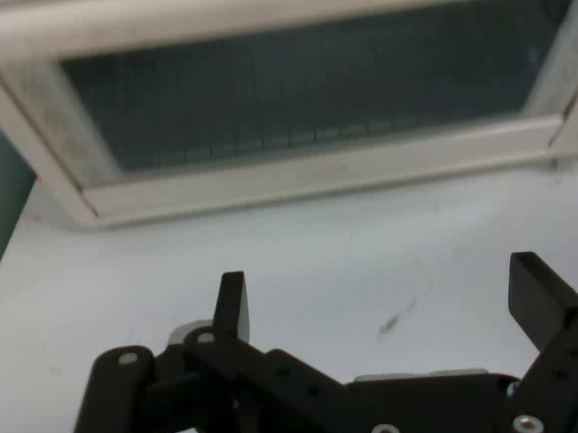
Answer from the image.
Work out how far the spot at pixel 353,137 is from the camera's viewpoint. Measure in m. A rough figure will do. 0.45 m.
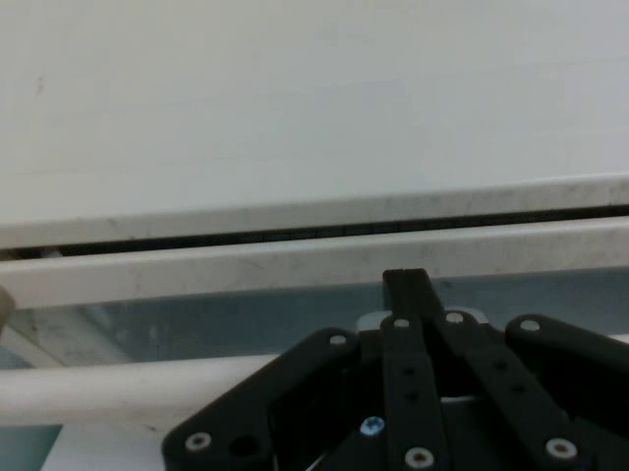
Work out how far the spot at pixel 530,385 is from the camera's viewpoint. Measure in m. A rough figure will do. 0.11 m.
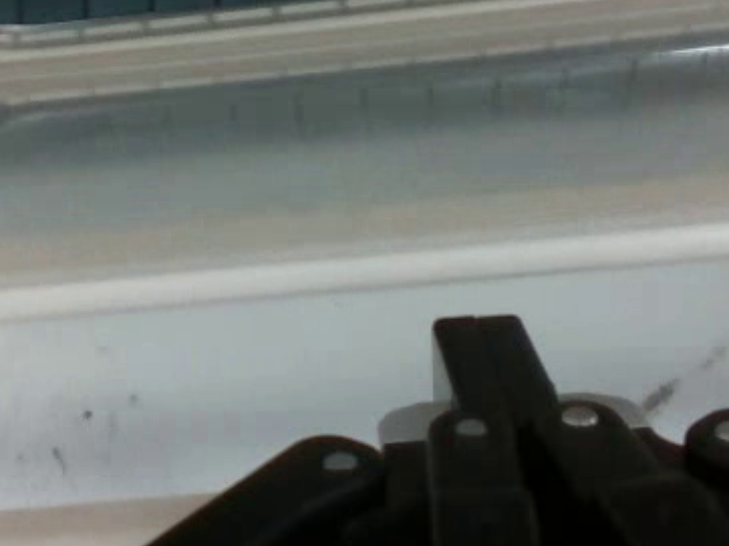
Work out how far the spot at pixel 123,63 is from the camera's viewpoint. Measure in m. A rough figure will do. 0.40 m.
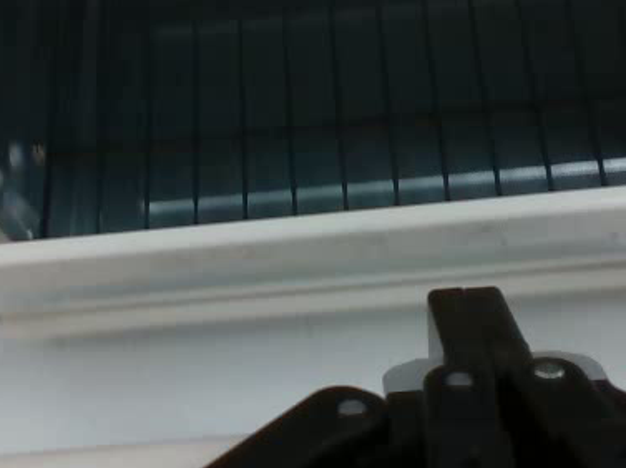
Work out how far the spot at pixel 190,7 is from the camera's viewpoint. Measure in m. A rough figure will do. 0.52 m.
